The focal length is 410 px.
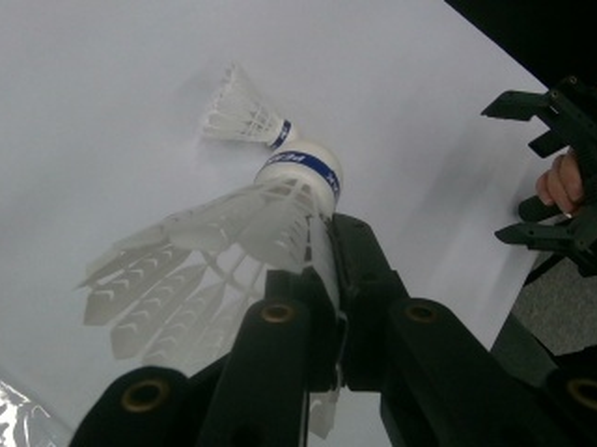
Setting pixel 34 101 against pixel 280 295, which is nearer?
pixel 280 295

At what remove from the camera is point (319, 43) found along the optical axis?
390mm

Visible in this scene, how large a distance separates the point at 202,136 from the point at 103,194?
90 millimetres

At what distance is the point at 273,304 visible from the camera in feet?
0.248

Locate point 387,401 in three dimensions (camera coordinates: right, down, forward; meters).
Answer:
(0.016, 0.033, 0.075)

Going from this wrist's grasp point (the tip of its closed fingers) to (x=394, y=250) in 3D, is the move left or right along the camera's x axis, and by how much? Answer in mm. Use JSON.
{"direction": "right", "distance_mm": 76}

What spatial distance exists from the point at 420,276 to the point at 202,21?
29.9 cm

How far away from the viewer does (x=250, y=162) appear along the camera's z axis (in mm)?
336

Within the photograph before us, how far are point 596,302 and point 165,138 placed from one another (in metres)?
1.414

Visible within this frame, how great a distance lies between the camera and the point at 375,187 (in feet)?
1.195

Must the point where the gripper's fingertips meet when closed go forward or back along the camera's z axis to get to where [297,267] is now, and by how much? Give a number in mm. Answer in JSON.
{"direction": "back", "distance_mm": 22}

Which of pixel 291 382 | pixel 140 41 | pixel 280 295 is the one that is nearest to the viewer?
pixel 291 382

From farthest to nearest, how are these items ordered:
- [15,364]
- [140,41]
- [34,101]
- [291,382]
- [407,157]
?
[407,157], [140,41], [34,101], [15,364], [291,382]

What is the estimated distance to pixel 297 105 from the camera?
0.365 metres

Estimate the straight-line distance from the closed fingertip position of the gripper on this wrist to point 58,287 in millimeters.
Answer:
237

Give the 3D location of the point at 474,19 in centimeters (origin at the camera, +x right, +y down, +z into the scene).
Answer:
(22.5, -26.1, 52.0)

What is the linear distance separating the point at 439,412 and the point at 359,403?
11.07 inches

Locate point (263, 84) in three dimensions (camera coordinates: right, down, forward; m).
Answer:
(-0.031, -0.124, 0.361)

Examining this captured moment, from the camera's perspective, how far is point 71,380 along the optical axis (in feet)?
0.854

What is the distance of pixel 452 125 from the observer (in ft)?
1.335

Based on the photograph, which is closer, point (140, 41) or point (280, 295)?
point (280, 295)

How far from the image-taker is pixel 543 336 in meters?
1.169

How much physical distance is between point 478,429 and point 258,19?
0.399m

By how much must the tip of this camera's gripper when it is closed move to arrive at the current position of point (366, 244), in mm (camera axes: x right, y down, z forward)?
(10, -2, -15)

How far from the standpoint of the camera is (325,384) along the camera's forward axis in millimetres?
78

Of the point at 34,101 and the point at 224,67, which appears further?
the point at 224,67

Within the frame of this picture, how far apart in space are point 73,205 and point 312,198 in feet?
0.781
